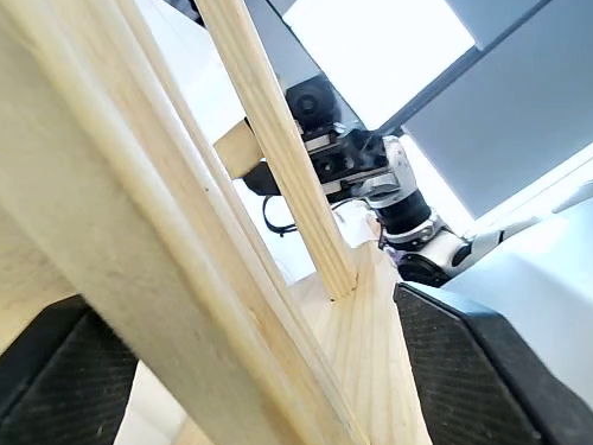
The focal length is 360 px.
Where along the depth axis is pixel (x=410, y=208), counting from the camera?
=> 41.4 cm
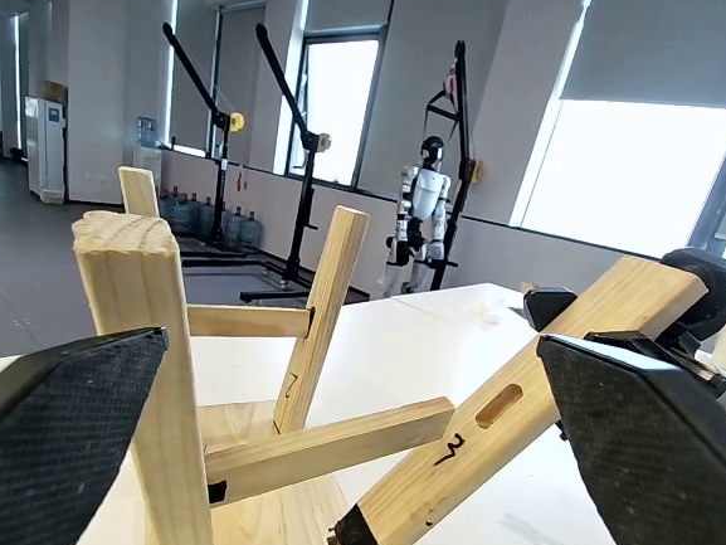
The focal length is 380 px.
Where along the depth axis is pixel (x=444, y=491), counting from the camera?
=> 18.7 cm
